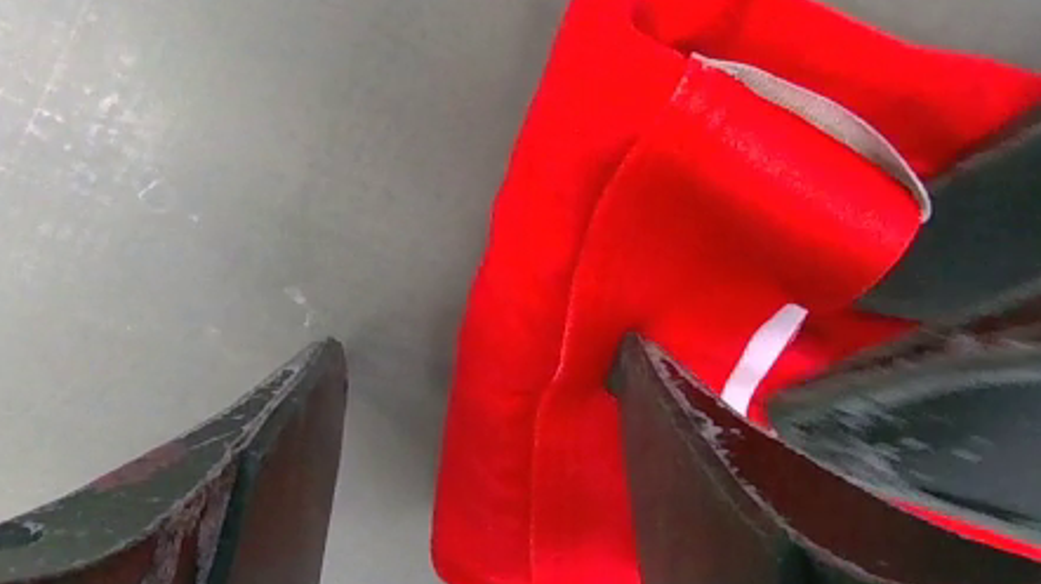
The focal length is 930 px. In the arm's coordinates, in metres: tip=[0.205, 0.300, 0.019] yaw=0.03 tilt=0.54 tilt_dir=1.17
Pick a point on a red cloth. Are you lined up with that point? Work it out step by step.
Red cloth: at (674, 206)
Going straight down, the gripper lands at: (480, 361)
Gap right in the picture ≈ 0.026 m
Gap up in the picture ≈ 0.029 m
Picture right, in the arm's axes = (cos(yaw), sin(yaw)) = (cos(0.03), sin(0.03)) = (1.000, 0.030)
Picture up, in the arm's axes = (-sin(yaw), cos(yaw)) = (-0.030, 1.000)
Move = gap right * picture right + gap up * picture up = 0.026 * (1.000, 0.030) + 0.029 * (-0.030, 1.000) = (0.025, 0.030) m
New position = tip + move = (0.205, 0.300) + (0.025, 0.030) = (0.230, 0.330) m
Distance to move = sqrt(0.025^2 + 0.030^2) = 0.039 m
Lined up (within 0.02 m)? 0.039 >= 0.02, so no
